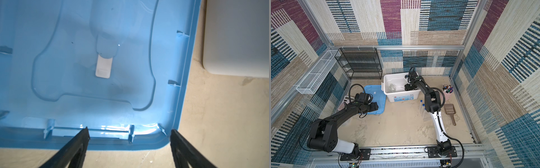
The separation between the fingertips and the blue lid seen at <87, 87> measures 75mm.
